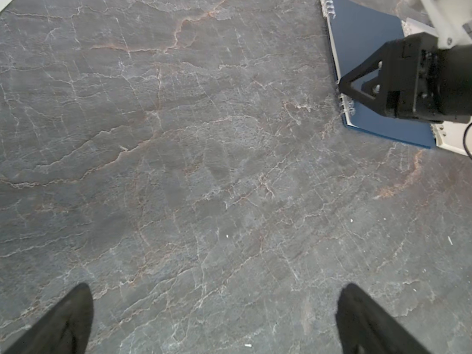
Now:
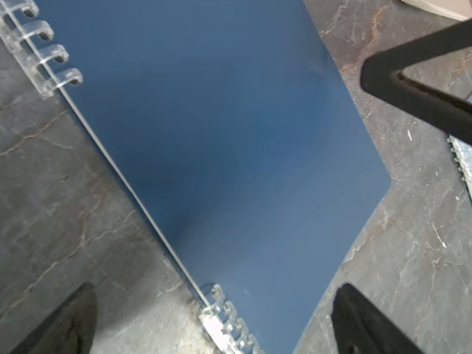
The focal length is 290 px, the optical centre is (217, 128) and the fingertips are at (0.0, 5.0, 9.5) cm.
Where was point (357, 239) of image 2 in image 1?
[409, 302]
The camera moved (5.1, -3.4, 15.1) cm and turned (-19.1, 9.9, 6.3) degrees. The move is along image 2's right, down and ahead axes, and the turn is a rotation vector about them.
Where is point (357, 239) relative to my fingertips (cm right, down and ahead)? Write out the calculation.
Match in image 1: (409, 302)
Lens distortion: small, but non-square pixels can throw off triangulation
Estimated depth: about 18.9 cm
Right of the camera: about 9.2 cm
Down from the camera: about 6.7 cm
From the fingertips = (right, down, depth) - fingertips = (9.2, 6.7, 18.9) - (0.0, 5.0, 9.5) = (9.2, 1.7, 9.4) cm
Between the fingers? no
